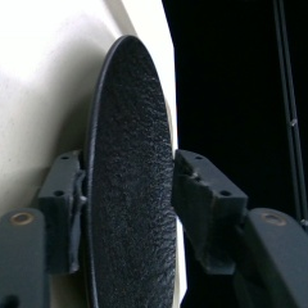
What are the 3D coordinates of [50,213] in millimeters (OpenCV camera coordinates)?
(-26, 15, 67)

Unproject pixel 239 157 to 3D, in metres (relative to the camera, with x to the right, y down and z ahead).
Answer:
(0.343, 0.013, 1.223)

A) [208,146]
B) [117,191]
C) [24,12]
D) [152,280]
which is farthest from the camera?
[208,146]

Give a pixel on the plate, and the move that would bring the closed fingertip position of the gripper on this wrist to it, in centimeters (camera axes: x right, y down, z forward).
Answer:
[130,193], offset (-0.6, 1.8, 6.1)

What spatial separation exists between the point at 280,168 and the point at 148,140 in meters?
1.125

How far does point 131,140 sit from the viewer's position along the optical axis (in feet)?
0.579

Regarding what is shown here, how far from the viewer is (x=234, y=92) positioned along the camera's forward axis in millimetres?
1253

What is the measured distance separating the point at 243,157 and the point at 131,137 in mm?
1111

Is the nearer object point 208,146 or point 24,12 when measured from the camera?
point 24,12

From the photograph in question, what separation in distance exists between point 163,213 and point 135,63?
0.428 feet

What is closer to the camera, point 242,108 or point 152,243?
point 152,243

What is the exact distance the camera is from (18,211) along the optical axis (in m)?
0.061

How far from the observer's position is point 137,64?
17.4 cm

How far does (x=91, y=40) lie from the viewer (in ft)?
0.516

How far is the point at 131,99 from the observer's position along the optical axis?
0.569ft

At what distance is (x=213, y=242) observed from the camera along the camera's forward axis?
7.7 cm

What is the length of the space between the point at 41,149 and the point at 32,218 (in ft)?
0.163

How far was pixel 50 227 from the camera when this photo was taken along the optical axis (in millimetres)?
68
